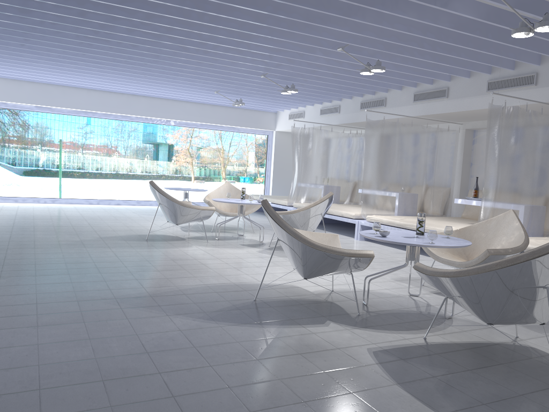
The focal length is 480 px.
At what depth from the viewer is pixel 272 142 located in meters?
12.2

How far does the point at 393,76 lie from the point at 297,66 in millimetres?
1458

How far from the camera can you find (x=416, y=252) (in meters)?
3.59

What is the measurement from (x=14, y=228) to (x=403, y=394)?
230 inches

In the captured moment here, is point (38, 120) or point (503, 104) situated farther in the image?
point (38, 120)

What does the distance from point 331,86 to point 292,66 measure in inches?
53.3

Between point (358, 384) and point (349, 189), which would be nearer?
point (358, 384)

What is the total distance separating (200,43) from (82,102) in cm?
503

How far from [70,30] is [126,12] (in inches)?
45.2

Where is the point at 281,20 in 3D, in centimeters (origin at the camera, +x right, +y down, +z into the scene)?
(8, -193, 494)

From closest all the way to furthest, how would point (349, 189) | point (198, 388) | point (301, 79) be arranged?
point (198, 388) → point (301, 79) → point (349, 189)

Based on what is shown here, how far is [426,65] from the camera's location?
6346 millimetres

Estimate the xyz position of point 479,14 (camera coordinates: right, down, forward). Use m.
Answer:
(1.85, -1.73, 4.29)

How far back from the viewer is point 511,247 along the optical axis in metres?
4.06

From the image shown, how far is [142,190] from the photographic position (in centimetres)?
1245

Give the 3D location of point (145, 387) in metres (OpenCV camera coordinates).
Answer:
(-0.56, 0.78, 2.06)

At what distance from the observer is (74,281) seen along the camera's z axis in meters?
3.75

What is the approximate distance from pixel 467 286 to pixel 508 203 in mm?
3420

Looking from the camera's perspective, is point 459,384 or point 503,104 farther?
point 503,104

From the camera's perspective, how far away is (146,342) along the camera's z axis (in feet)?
8.44

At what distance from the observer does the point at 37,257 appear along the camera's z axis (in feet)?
15.0

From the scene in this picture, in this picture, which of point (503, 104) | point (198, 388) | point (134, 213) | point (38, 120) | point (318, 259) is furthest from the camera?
point (38, 120)

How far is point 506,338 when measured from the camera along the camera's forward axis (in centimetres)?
303
